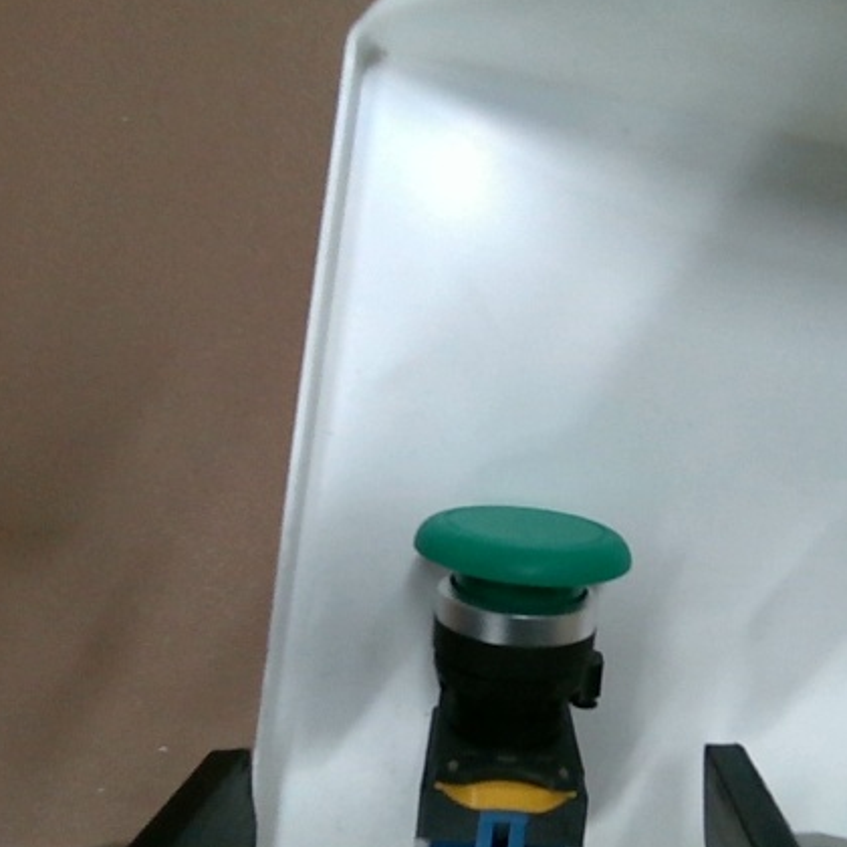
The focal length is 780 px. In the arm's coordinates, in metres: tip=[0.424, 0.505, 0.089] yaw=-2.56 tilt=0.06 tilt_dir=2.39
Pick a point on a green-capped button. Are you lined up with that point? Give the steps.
Green-capped button: pixel (509, 674)
Going straight down, the gripper lands at: (480, 729)
Error right in the picture ≈ 0.006 m
Error up in the picture ≈ 0.011 m
Picture right, in the arm's axes = (cos(yaw), sin(yaw)) = (cos(-2.56), sin(-2.56)) = (-0.836, -0.549)
Picture up, in the arm's axes = (-sin(yaw), cos(yaw)) = (0.549, -0.836)
Move = error right × picture right + error up × picture up = 0.006 × (-0.836, -0.549) + 0.011 × (0.549, -0.836) = (0.001, -0.012) m
Goal = tip + move = (0.424, 0.505) + (0.001, -0.012) = (0.425, 0.493) m
Distance to move = √(0.001² + (-0.012)²) = 0.012 m
Lined up (within 0.02 m)? 0.012 < 0.02, so yes
